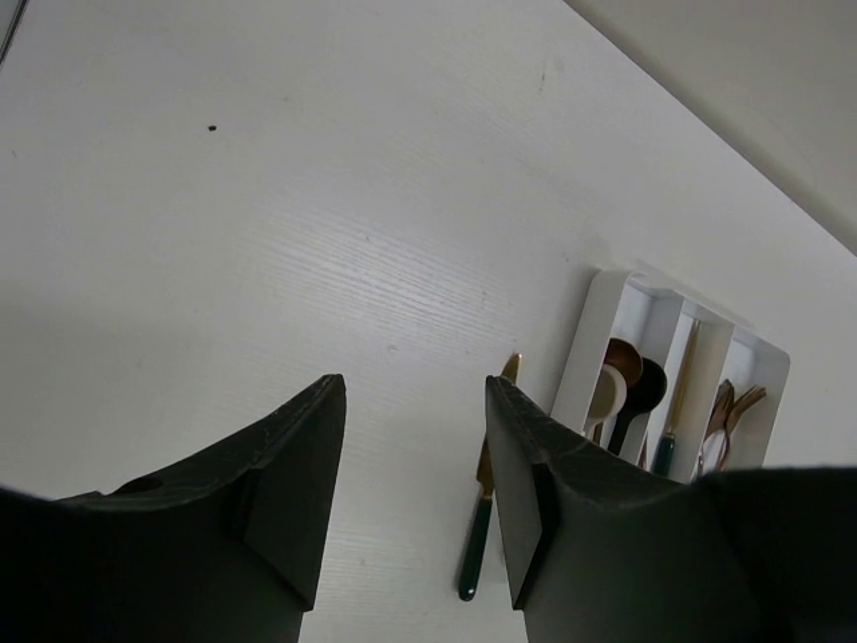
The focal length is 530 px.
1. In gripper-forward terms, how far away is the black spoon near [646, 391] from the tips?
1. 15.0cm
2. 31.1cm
1
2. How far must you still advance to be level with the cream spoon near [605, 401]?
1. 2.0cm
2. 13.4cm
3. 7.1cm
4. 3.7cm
2
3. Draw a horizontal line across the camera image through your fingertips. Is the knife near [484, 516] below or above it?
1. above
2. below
2
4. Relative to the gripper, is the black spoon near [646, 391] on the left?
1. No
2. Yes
1
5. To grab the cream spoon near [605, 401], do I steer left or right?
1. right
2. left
1
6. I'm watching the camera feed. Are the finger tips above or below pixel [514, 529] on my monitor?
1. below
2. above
2
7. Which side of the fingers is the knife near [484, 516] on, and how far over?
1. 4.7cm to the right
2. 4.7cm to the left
1
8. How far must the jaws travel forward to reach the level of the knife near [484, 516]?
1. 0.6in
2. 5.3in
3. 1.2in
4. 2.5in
4
